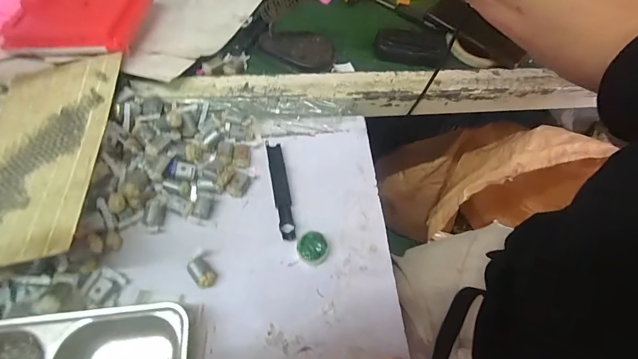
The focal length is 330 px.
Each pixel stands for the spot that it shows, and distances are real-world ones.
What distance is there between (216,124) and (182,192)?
0.305 feet

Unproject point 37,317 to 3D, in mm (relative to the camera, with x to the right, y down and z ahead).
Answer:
(-235, 116, 279)

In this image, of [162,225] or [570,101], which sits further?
[570,101]

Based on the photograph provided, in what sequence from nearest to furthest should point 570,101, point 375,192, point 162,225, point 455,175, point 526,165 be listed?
1. point 162,225
2. point 375,192
3. point 570,101
4. point 526,165
5. point 455,175

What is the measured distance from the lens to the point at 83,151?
0.326 meters

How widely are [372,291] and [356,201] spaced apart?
0.103 meters

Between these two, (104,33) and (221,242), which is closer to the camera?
(221,242)

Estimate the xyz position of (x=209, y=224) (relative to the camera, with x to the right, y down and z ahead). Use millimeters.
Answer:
(-120, 50, 367)

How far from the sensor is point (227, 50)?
0.473 m

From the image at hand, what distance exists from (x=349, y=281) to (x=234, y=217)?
145 millimetres

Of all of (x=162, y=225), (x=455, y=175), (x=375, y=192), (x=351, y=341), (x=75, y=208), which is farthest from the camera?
(x=455, y=175)

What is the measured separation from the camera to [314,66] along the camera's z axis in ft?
1.554

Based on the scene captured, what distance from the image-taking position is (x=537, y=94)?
0.493m

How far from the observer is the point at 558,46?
354mm

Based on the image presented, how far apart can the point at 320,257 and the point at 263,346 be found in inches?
3.96

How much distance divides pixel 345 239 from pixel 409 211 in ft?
1.815

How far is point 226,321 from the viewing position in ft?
1.080

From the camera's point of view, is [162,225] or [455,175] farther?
[455,175]

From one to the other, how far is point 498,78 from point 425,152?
0.363 metres

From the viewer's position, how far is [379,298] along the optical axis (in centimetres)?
34.5

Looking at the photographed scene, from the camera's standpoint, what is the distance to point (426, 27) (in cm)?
54.5

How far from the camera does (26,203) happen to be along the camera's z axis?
29.7 cm

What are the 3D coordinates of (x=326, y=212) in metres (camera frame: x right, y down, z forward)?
(0.009, 0.038, 0.386)
